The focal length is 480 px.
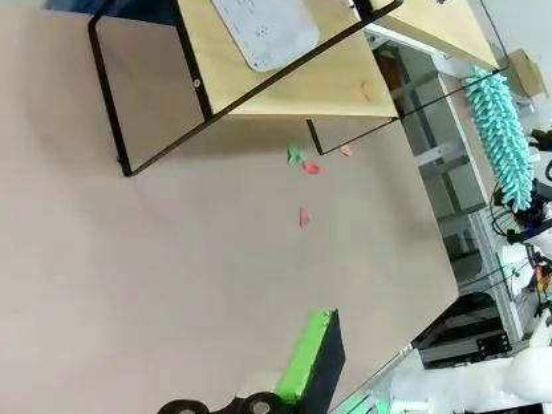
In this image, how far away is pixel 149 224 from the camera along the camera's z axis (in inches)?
22.67

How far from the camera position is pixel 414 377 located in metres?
1.023

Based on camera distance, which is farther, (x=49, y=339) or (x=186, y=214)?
(x=186, y=214)

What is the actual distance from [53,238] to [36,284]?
56mm

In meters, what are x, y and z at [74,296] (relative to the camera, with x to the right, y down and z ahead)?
(-0.203, 0.091, 0.450)

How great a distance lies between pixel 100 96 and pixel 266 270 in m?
0.363

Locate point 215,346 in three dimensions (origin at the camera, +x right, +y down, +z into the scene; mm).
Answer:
(-78, 180, 595)

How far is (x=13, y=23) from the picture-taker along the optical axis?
1.621 ft

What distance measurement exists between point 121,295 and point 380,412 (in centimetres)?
67.0

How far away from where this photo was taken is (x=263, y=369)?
2.150 feet

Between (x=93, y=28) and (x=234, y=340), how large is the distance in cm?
46.4

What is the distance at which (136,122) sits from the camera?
0.619 metres

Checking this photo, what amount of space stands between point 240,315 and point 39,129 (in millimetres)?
366

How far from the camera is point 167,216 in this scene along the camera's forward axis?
610 millimetres

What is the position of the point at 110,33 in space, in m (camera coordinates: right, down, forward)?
(-0.235, -0.246, 0.625)

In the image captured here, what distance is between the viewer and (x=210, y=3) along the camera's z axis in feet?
1.588

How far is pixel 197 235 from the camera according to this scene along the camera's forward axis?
64.6cm

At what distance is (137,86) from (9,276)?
346 millimetres

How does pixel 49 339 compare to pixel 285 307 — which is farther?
pixel 285 307

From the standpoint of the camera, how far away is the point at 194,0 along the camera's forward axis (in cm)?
46.6
